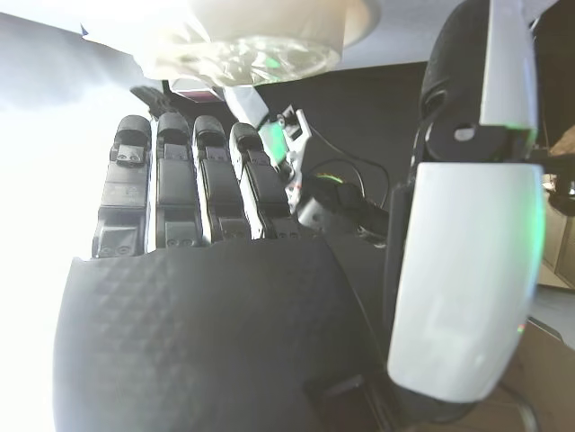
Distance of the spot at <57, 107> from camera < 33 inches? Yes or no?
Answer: Yes
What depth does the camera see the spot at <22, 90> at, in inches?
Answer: 14.4 inches
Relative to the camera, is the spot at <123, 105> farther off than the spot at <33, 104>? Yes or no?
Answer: Yes
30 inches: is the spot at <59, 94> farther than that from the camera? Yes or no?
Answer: No
